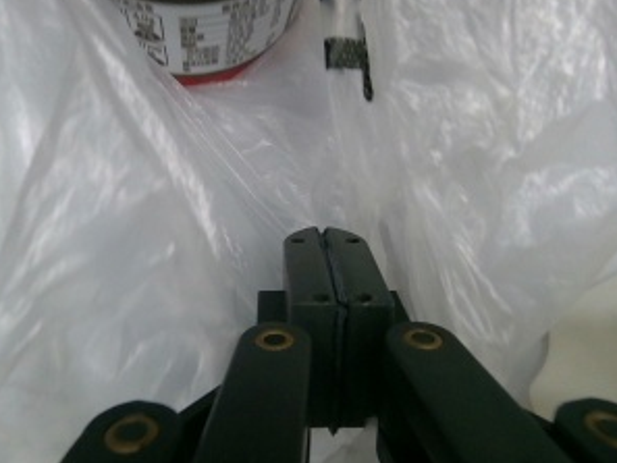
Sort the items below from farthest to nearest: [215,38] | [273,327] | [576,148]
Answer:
[576,148] → [215,38] → [273,327]

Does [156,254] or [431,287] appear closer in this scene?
[156,254]

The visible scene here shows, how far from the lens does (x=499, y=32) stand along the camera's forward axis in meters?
0.150

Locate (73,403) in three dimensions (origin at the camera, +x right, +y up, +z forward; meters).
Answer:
(-0.049, -0.036, 0.090)

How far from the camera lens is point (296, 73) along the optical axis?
0.134m

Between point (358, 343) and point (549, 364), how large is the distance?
0.080m

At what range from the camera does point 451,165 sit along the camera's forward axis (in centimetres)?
13.1

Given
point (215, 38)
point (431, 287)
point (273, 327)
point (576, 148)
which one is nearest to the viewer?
point (273, 327)

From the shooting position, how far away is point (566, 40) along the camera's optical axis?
15.2cm

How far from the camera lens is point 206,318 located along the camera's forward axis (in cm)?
10.5

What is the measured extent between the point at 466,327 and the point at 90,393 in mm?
93

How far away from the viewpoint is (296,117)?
123 millimetres

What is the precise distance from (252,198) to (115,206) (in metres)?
0.032

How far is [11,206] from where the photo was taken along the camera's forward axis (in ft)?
0.294

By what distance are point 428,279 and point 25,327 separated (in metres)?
0.097

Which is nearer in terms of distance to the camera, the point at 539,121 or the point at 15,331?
the point at 15,331

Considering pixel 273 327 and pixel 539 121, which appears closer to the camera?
pixel 273 327

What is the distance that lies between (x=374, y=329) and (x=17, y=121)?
103 mm

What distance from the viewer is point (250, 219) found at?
11.2 cm

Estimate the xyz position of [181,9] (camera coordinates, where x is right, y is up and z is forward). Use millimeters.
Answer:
(-24, 43, 86)

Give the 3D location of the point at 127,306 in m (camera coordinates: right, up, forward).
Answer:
(-0.040, -0.017, 0.099)

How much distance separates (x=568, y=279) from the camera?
140 mm

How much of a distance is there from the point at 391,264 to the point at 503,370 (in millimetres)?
39
